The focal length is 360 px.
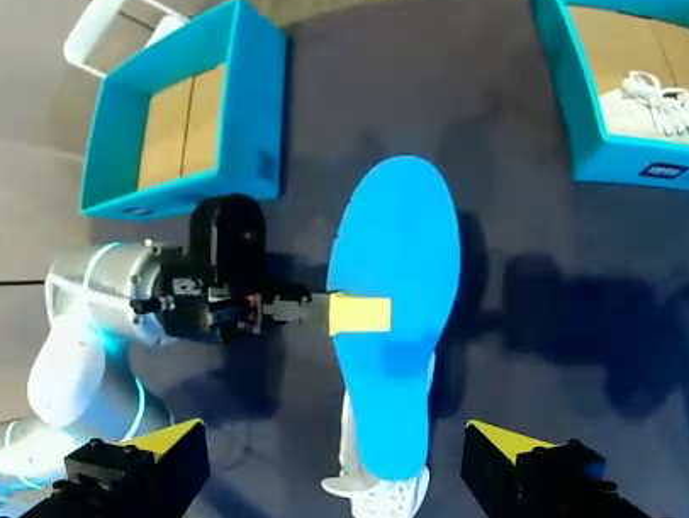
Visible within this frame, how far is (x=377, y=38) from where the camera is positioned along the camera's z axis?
481 mm

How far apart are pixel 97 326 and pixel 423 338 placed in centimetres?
29.4

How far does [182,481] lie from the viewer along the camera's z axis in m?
0.083

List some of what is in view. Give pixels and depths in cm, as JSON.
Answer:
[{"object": "shoe", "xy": [386, 501], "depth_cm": 33.3}, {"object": "insole", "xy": [392, 279], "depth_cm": 23.2}]

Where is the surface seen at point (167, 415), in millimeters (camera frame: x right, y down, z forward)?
(-200, 171, 337)

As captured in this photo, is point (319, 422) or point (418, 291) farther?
point (319, 422)

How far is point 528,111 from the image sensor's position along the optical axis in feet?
1.303

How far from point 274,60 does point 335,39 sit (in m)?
0.104

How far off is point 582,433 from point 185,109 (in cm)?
84.7

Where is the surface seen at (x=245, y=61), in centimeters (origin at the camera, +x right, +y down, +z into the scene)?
(-13.5, -27.8, 43.2)

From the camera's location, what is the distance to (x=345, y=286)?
0.243m

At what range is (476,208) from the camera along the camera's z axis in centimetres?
42.0

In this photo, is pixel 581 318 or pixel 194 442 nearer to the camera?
pixel 194 442

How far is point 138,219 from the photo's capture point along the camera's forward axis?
0.648 m

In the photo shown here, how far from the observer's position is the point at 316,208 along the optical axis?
1.646 ft

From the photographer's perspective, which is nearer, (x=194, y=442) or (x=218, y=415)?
(x=194, y=442)

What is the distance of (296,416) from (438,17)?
650mm

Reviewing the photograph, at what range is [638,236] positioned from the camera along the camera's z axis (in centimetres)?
33.6
